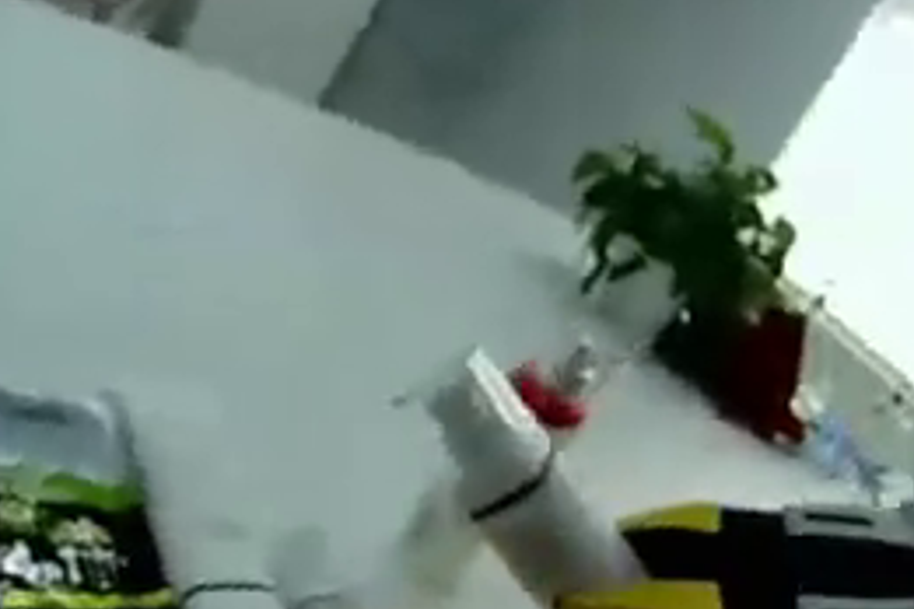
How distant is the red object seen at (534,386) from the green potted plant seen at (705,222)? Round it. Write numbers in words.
seventy-six centimetres
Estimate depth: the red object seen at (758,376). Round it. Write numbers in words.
one hundred ten centimetres
